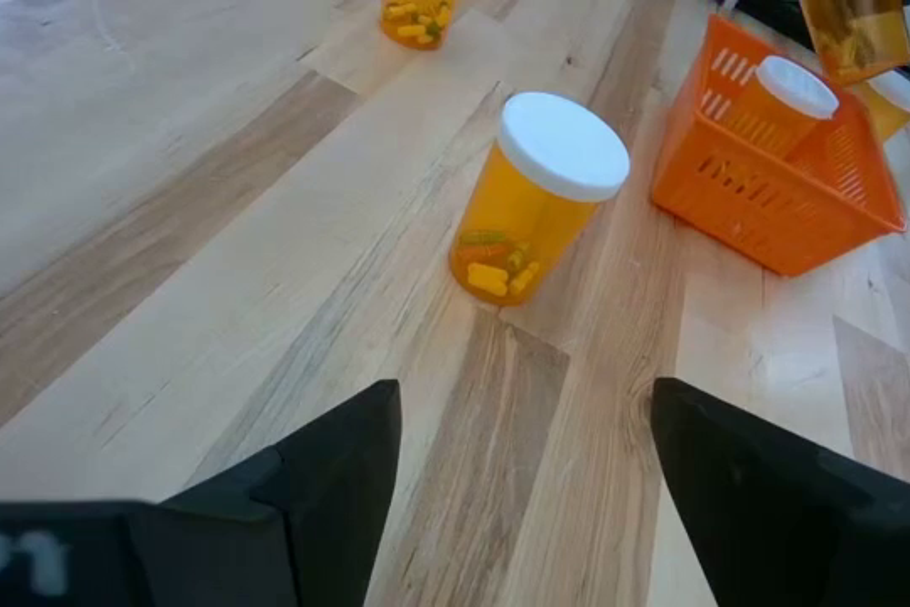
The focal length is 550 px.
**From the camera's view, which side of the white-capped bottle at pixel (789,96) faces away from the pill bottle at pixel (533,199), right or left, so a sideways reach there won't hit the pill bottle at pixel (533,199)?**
right

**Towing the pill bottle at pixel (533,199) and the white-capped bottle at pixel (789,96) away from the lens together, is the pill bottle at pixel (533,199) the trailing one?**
yes

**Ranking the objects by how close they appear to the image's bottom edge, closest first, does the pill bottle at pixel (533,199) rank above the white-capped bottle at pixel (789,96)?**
yes

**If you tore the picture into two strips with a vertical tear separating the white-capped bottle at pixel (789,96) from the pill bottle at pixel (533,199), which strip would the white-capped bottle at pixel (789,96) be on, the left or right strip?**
right

